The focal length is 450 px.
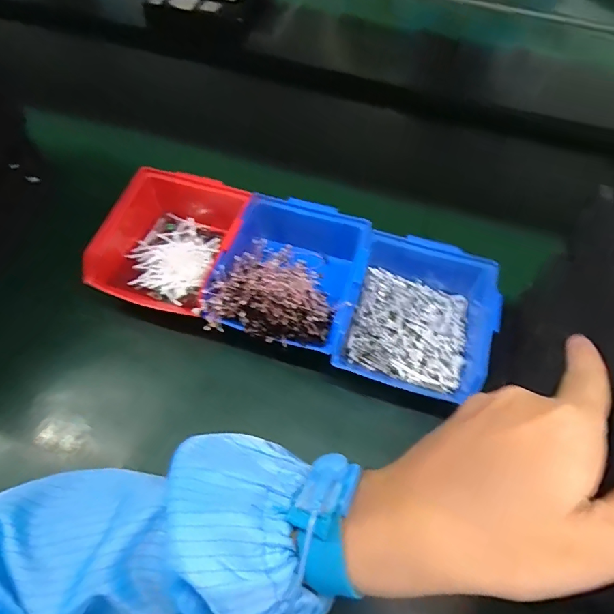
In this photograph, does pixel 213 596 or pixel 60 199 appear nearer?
pixel 213 596

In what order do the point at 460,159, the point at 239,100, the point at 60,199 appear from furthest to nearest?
the point at 460,159 → the point at 239,100 → the point at 60,199

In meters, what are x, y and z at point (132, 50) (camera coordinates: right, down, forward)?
(-0.258, -0.377, 0.667)

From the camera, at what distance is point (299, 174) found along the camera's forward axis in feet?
3.847

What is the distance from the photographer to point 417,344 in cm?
42.1

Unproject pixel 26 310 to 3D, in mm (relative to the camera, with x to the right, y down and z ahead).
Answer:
(-422, 5, 683)

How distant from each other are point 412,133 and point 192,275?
1.024m

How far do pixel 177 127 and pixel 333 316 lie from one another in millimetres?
611

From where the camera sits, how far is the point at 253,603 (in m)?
0.179

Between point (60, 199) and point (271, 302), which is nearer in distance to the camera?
point (271, 302)

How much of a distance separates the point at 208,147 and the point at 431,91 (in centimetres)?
67.7

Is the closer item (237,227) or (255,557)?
(255,557)

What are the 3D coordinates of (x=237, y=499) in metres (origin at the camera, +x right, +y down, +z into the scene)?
(-0.030, 0.084, 0.196)

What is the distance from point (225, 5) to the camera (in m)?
0.720

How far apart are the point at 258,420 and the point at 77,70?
48.8cm

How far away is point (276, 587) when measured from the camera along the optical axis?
0.595 feet

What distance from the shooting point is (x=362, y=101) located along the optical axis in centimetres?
117.3

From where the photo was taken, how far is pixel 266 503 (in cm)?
19.7

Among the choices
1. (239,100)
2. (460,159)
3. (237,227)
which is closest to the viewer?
(237,227)

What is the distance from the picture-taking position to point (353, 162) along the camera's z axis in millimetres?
1249

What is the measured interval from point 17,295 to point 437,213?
3.709ft

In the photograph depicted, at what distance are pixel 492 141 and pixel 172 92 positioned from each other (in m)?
0.903

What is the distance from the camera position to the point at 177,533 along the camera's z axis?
0.184 metres
